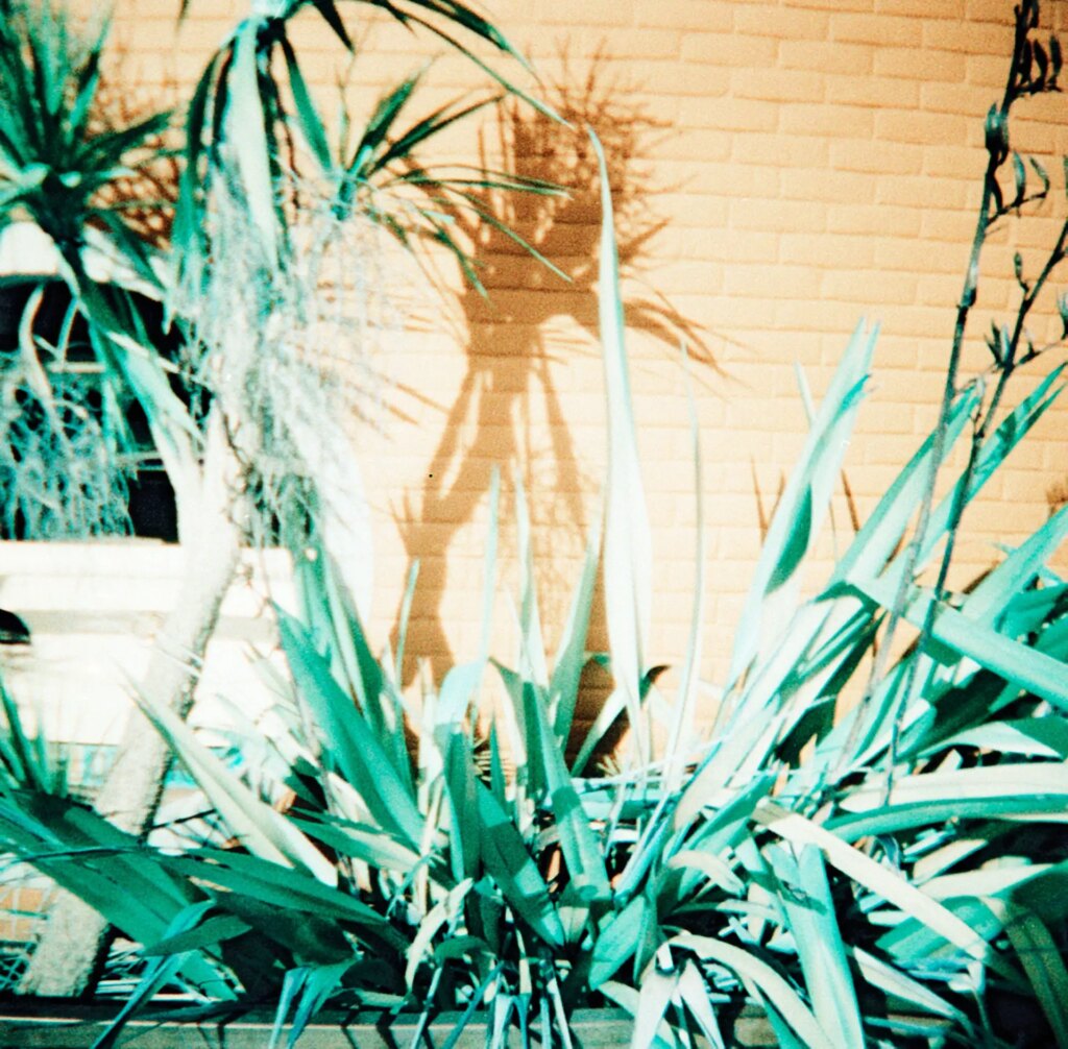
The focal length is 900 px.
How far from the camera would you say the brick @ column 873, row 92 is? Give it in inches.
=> That's 84.3 inches.
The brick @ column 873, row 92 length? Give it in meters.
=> I'd say 0.220 meters.
